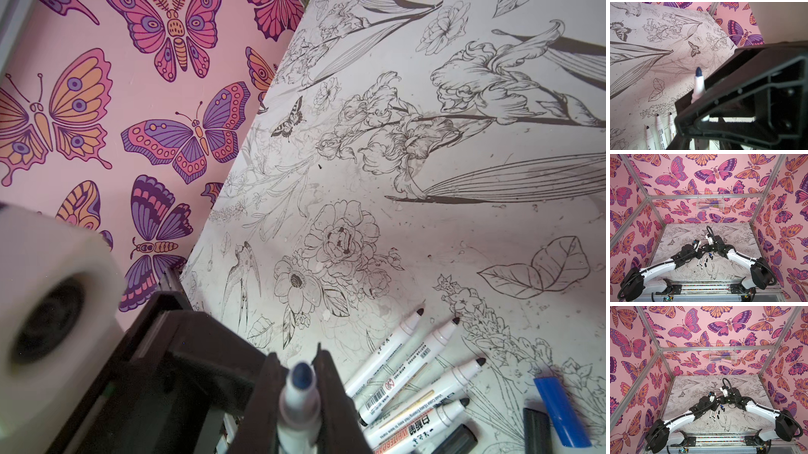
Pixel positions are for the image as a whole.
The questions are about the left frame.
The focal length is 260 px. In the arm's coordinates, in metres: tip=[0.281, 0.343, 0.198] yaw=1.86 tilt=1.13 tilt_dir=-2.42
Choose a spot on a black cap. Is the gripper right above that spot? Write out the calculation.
Black cap: at (536, 432)
Spot straight below the gripper: (293, 367)
Gap right in the picture: about 0.050 m
Gap up in the picture: about -0.036 m
Picture right, in the arm's axes = (cos(yaw), sin(yaw)) = (cos(1.86), sin(1.86)) = (-0.285, 0.958)
Picture up, in the arm's axes = (-sin(yaw), cos(yaw)) = (-0.958, -0.285)
Move = gap right * picture right + gap up * picture up = 0.050 * (-0.285, 0.958) + (-0.036) * (-0.958, -0.285) = (0.020, 0.058) m
Goal = tip + move = (0.281, 0.343) + (0.020, 0.058) = (0.301, 0.401) m
Distance to move = sqrt(0.020^2 + 0.058^2) = 0.061 m
Lined up (within 0.02 m)? 0.061 >= 0.02, so no
